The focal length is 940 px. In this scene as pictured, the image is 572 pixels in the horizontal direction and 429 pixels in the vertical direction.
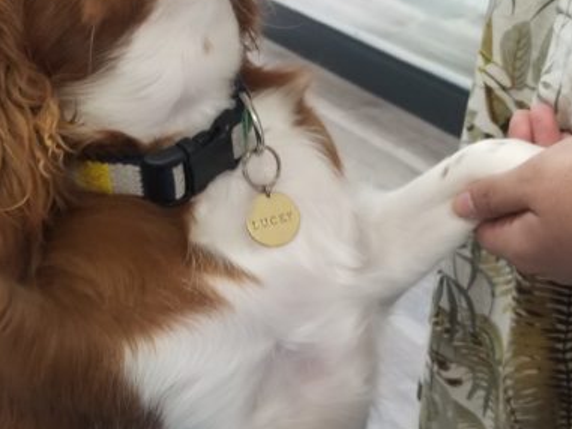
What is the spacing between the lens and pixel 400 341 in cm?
205

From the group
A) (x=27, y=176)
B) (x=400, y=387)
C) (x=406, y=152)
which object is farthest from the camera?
(x=406, y=152)

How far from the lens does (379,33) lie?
3.30m

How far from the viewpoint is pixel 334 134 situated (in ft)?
9.55

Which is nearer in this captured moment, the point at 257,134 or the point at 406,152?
the point at 257,134

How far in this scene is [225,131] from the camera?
3.54ft

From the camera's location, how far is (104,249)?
3.36 ft

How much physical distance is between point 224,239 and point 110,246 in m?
0.13

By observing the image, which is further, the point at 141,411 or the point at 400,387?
the point at 400,387

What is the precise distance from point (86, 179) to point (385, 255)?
0.38 meters

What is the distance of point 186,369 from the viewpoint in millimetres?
1005

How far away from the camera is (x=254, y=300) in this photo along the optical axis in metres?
1.06

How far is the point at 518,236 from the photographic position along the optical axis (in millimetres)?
886

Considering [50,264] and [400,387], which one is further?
[400,387]

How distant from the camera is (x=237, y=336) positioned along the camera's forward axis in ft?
3.43

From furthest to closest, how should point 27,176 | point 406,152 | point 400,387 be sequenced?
point 406,152
point 400,387
point 27,176

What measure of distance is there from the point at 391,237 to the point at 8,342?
48cm

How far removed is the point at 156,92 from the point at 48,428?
1.32ft

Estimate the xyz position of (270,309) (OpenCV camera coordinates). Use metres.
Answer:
(-0.02, 0.11, 1.07)

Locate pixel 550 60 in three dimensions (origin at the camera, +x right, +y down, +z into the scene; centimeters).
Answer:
(26, -15, 93)

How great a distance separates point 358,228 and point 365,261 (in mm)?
43

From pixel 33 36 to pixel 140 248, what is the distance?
0.86ft

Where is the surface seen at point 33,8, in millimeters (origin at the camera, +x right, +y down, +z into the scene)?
(-277, -226, 1035)
